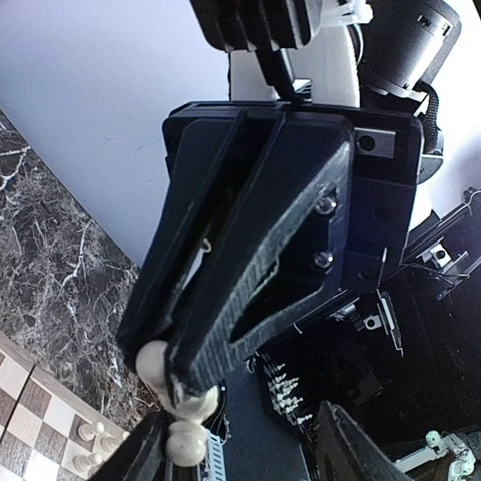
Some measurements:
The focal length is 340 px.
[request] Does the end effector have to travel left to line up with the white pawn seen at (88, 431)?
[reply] yes
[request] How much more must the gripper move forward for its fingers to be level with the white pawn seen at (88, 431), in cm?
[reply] That'd be 11.1 cm.
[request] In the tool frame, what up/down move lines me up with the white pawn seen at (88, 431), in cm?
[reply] It's 18.5 cm down in the gripper's frame.
